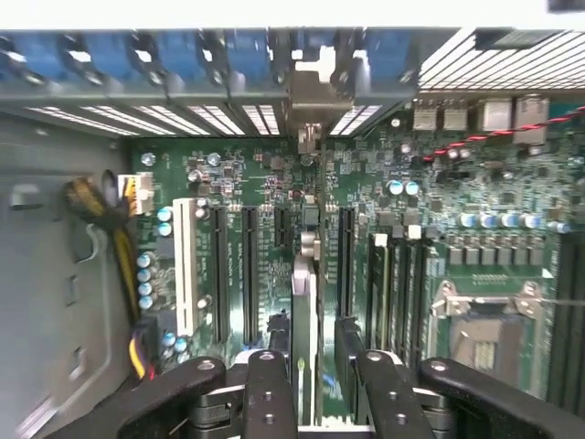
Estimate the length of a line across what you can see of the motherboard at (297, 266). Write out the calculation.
Actual size ≈ 27.2 cm
Endpoints: (139, 282), (561, 241)
Apparent size = sqrt((561 - 139)^2 + (282 - 241)^2) = 424 px
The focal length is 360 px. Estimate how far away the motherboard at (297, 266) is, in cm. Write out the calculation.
Distance = focal length * actual size / apparent size = 360 * 27.2 / 424 = 23.1 cm
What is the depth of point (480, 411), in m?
0.085
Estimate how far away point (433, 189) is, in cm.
22.7
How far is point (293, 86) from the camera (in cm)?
11.6
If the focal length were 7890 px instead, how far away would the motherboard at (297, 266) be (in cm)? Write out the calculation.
Distance = focal length * actual size / apparent size = 7890 * 27.2 / 424 = 506.2 cm
